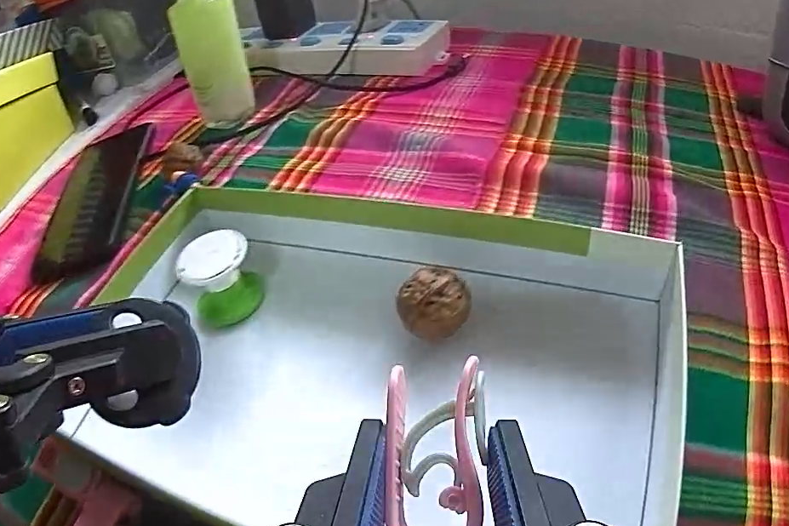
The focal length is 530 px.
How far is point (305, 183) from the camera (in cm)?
30.3
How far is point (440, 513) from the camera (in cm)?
16.6
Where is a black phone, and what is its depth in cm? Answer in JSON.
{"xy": [97, 208], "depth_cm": 30.4}
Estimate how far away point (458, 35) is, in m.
0.45
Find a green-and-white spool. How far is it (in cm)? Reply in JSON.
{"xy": [220, 280], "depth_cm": 21.8}
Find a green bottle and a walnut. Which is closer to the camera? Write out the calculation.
Green bottle: pixel (208, 33), depth ≈ 31.8 cm
Walnut: pixel (433, 303), depth ≈ 20.1 cm
Comparison: 20.1 < 31.8
Answer: walnut
